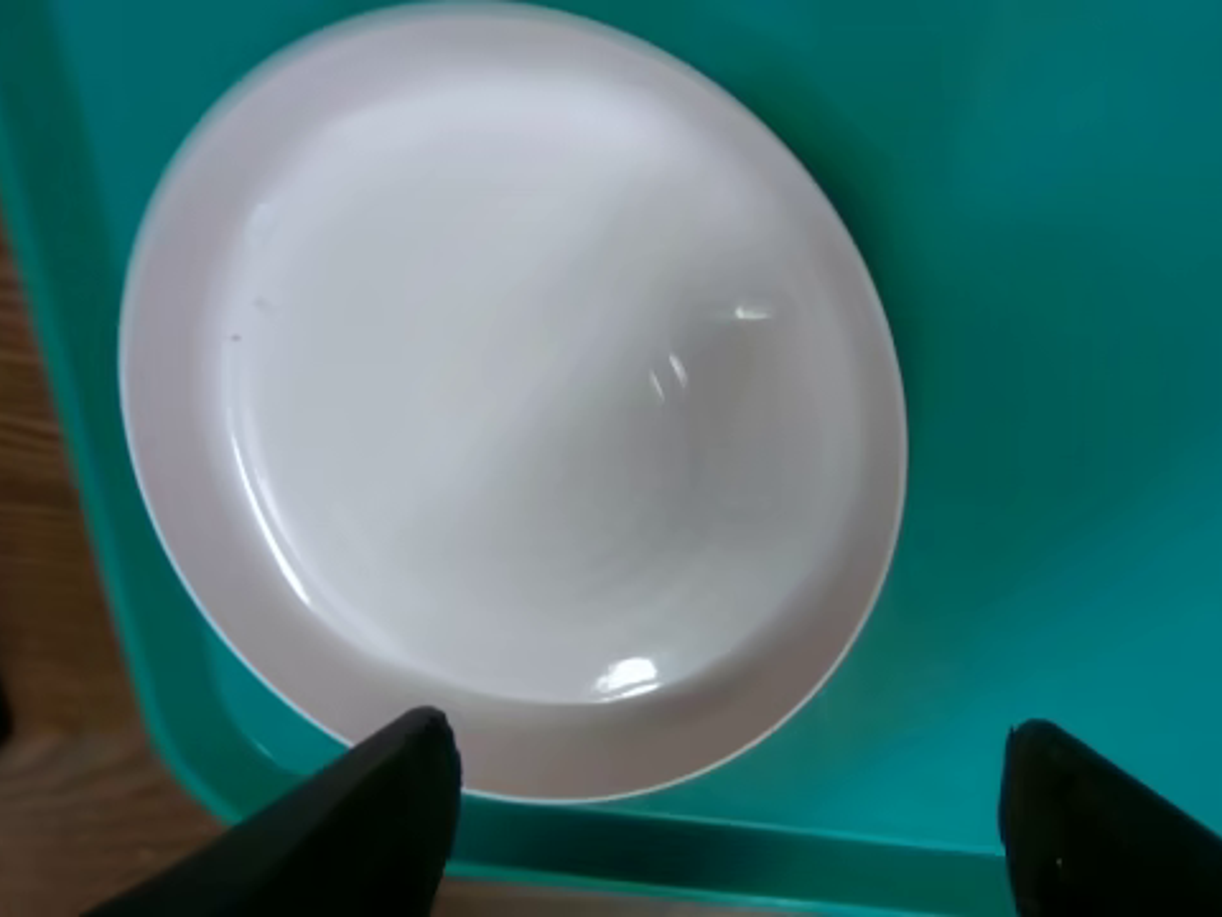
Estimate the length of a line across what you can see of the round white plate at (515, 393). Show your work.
Real size ≈ 18.8 cm
Edge pixels: (123, 403), (902, 403)
Size in pixels = 902 − 123 = 779 px
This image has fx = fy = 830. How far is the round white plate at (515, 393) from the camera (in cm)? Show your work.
Distance = focal length × real size ÷ size in pixels = 830 × 18.8 ÷ 779 = 20.0 cm
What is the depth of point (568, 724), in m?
0.22
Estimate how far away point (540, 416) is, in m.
0.20
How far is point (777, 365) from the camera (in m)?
0.19
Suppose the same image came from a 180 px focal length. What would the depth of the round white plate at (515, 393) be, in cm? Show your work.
Distance = focal length × real size ÷ size in pixels = 180 × 18.8 ÷ 779 = 4.3 cm
